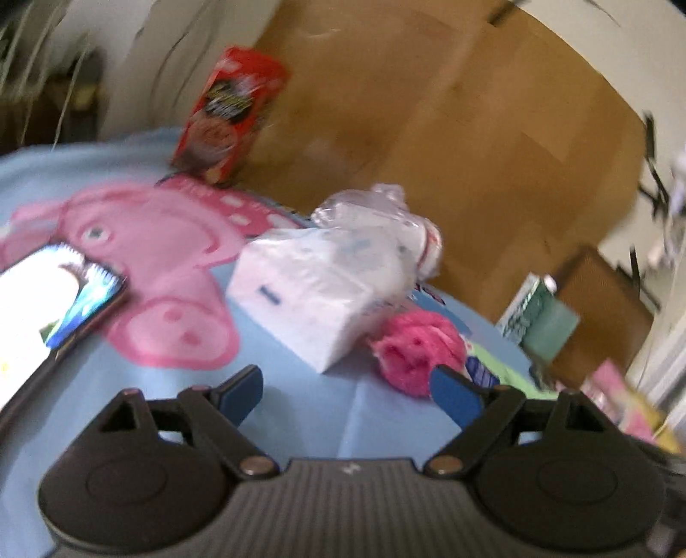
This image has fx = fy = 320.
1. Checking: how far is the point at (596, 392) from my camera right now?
30.8 centimeters
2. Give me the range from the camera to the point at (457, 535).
3.7 centimeters
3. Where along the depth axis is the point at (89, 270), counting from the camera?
13.0 centimeters
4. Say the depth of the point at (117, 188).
23.0 centimeters
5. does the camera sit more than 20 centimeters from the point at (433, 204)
yes
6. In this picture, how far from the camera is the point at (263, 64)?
30.5 centimeters
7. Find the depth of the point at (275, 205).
42.3 centimeters
